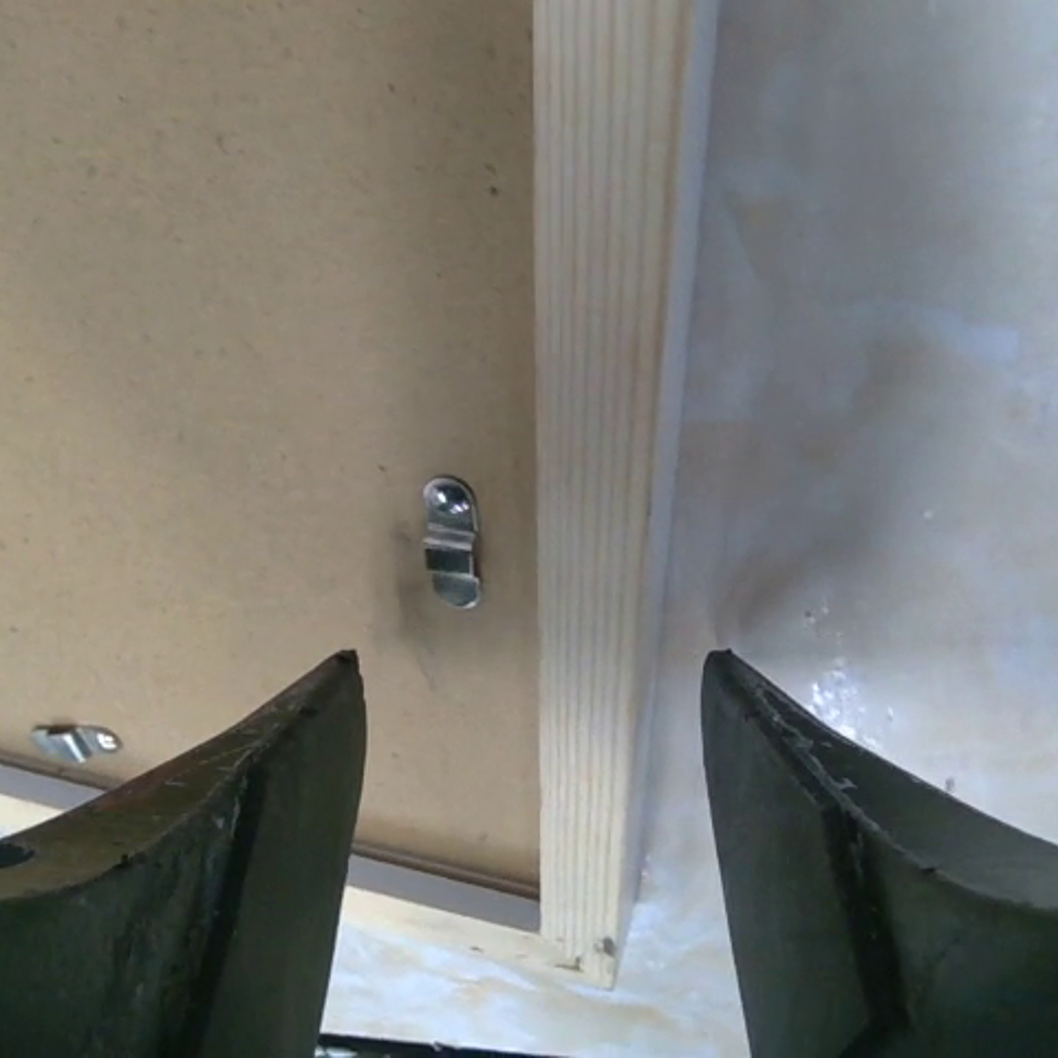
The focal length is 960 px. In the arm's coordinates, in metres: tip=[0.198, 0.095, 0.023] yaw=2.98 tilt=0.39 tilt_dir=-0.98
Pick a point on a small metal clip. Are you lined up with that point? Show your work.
Small metal clip: at (450, 505)
Where the gripper would land: (533, 666)
Error right in the image ≈ -0.014 m
Error up in the image ≈ 0.025 m
Image right, in the arm's axes = (cos(yaw), sin(yaw)) = (cos(2.98), sin(2.98)) = (-0.987, 0.161)
Image up, in the arm's axes = (-sin(yaw), cos(yaw)) = (-0.161, -0.987)
Move = error right × image right + error up × image up = -0.014 × (-0.987, 0.161) + 0.025 × (-0.161, -0.987) = (0.010, -0.027) m
Goal = tip + move = (0.198, 0.095) + (0.010, -0.027) = (0.208, 0.068) m
Length of the move = √(0.010² + (-0.027)²) = 0.029 m
Lined up (within 0.02 m)? 0.029 ≥ 0.02, so no
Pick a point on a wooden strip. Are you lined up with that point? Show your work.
Wooden strip: at (618, 49)
Where the gripper would land: (533, 666)
Error right in the image ≈ 0.010 m
Error up in the image ≈ 0.088 m
Image right, in the arm's axes = (cos(yaw), sin(yaw)) = (cos(2.98), sin(2.98)) = (-0.987, 0.161)
Image up, in the arm's axes = (-sin(yaw), cos(yaw)) = (-0.161, -0.987)
Move = error right × image right + error up × image up = 0.010 × (-0.987, 0.161) + 0.088 × (-0.161, -0.987) = (-0.024, -0.085) m
Goal = tip + move = (0.198, 0.095) + (-0.024, -0.085) = (0.174, 0.010) m
Length of the move = √((-0.024)² + (-0.085)²) = 0.088 m
Lined up (within 0.02 m)? 0.088 ≥ 0.02, so no
